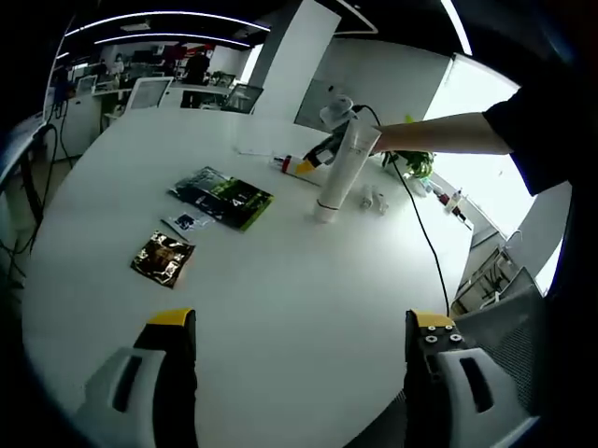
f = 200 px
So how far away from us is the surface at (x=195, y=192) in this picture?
11.2 in

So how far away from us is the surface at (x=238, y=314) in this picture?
6.9 in

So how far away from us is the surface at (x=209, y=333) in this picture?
5.8 in

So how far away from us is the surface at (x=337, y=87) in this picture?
111.5 in

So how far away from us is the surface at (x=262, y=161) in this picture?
18.5 in

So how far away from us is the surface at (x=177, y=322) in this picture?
3.1 in

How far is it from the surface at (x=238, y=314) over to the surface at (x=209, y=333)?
1.5 in

